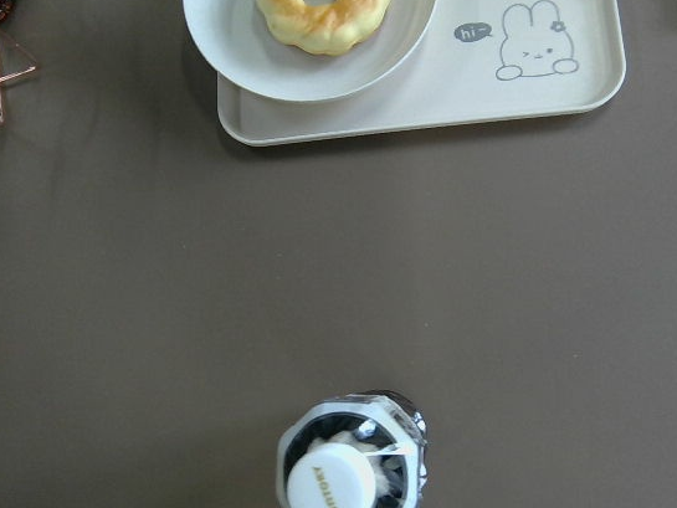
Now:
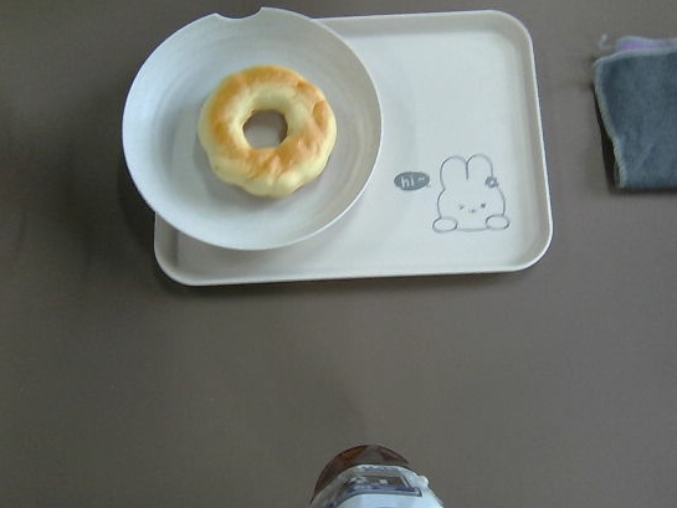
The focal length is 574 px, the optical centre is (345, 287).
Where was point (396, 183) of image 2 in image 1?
[457, 35]
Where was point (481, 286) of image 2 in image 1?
[549, 131]
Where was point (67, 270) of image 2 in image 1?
[138, 142]
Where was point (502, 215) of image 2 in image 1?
[570, 58]
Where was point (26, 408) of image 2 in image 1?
[106, 269]
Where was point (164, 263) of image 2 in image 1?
[228, 127]
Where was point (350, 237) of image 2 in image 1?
[410, 92]
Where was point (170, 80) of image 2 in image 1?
out of view
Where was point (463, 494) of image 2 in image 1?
[534, 338]
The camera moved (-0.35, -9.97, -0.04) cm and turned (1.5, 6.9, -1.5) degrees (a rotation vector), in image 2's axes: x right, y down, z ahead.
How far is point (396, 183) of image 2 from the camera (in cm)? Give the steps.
In image 1: (457, 35)
Lens distortion: small
Corrected for the turn = (457, 35) rotated by (-1.5, -6.9, 1.5) degrees = (392, 59)
Shift in y = 59 - 183 = -124 px
Pixels from centre = 59 - 287 = -228 px
Depth = (focal length × move down - pixels from centre × move ahead) / shift = (574 × (-9.97) - (-228) × (-0.04)) / (-124) = (-5722.78 - 9.12) / (-124) = -5731.9 / (-124) = 46.2 cm
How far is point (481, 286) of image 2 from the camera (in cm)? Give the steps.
In image 1: (549, 131)
Lens distortion: small
Corrected for the turn = (549, 131) rotated by (-1.5, -6.9, 1.5) degrees = (477, 156)
Shift in y = 156 - 286 = -130 px
Pixels from centre = 156 - 287 = -131 px
Depth = (focal length × move down - pixels from centre × move ahead) / shift = (574 × (-9.97) - (-131) × (-0.04)) / (-130) = (-5722.78 - 5.24) / (-130) = -5728.02 / (-130) = 44.1 cm
